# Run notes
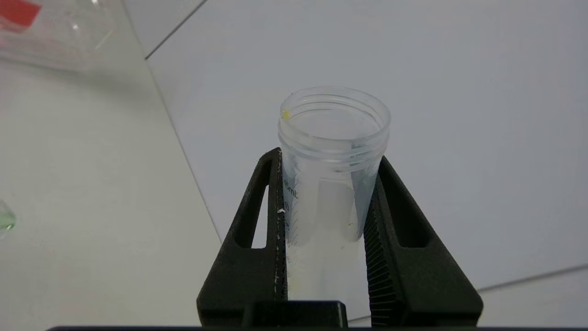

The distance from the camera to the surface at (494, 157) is 24.1cm.
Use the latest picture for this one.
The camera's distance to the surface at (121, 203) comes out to 29.2cm.
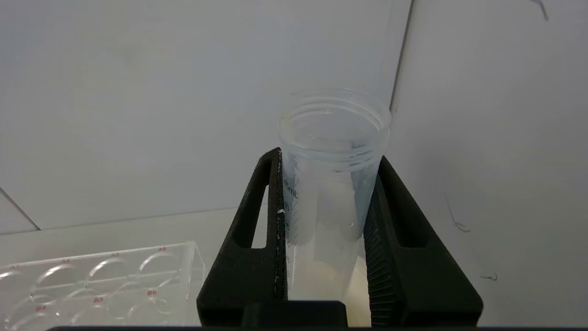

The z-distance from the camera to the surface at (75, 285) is 22.5cm.
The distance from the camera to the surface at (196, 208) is 35.7cm.
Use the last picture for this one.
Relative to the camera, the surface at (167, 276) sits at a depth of 23.0cm.
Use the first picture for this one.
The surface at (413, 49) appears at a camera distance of 26.0cm.
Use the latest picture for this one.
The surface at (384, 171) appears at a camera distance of 10.8cm.
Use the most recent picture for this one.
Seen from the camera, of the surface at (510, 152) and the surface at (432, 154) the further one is the surface at (432, 154).
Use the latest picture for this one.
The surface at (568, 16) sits 12.8cm from the camera.
